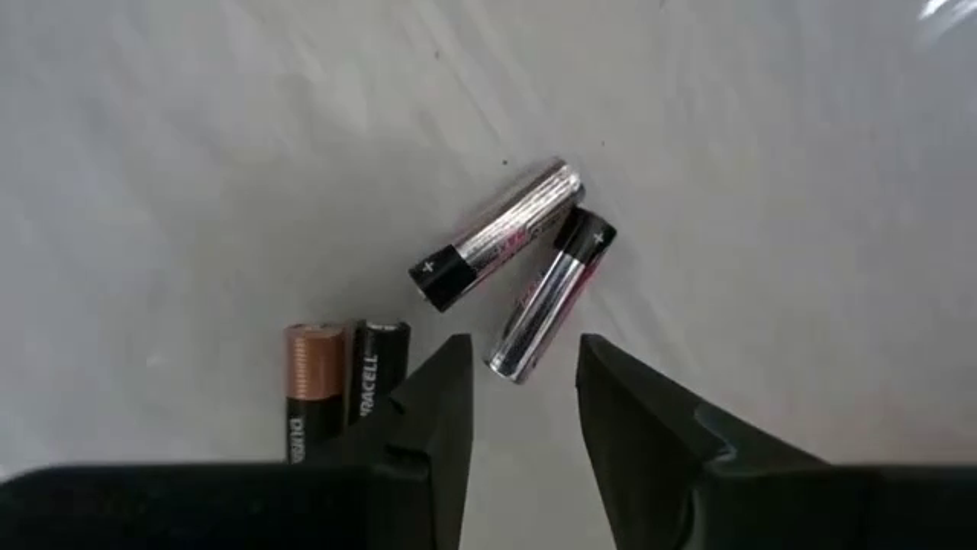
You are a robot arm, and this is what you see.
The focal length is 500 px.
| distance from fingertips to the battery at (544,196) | 0.04 m |
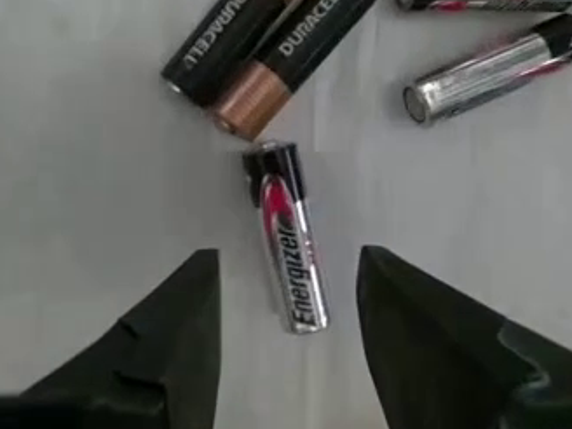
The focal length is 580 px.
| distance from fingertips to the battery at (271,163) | 0.04 m |
